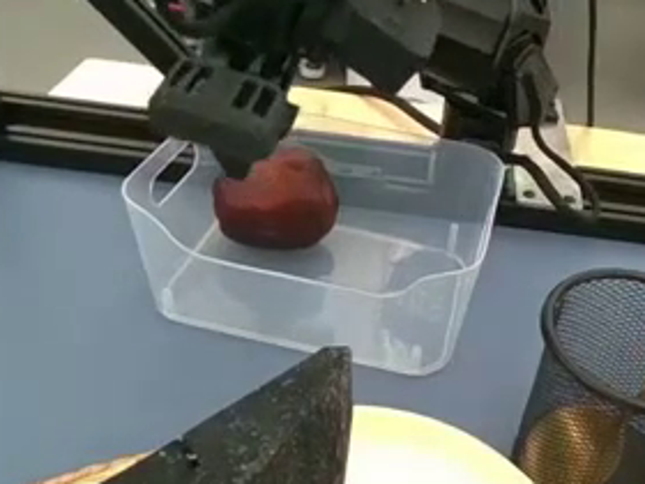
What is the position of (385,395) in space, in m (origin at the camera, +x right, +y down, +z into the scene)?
(0.035, 0.082, 0.398)

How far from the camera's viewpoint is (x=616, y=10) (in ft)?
11.51

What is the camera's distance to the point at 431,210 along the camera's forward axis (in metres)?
0.53

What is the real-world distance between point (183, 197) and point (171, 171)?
34 mm

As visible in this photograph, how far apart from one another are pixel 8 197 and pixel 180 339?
18.8cm

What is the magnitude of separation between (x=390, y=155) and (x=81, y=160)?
0.22m

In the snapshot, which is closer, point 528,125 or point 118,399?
point 118,399

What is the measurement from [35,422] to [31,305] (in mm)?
90

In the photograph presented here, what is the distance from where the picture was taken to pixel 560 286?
0.33 meters

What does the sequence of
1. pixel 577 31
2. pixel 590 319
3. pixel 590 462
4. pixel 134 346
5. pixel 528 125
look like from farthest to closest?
1. pixel 577 31
2. pixel 528 125
3. pixel 134 346
4. pixel 590 319
5. pixel 590 462

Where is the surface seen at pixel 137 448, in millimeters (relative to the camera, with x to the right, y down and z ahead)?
(-85, 97, 368)

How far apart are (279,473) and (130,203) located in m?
0.34

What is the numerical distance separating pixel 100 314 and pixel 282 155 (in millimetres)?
138

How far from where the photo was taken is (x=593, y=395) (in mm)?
281

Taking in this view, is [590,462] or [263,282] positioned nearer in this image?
[590,462]

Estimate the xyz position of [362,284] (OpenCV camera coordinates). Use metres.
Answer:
(0.027, 0.027, 0.473)

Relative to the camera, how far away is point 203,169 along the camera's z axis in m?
0.49

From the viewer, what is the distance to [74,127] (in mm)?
591

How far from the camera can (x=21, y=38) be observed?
2.72 metres

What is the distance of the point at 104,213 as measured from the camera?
0.53 metres

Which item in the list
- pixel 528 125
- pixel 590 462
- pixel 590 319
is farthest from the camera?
pixel 528 125

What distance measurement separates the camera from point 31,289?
0.46 metres

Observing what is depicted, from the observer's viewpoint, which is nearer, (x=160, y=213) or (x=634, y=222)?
(x=160, y=213)
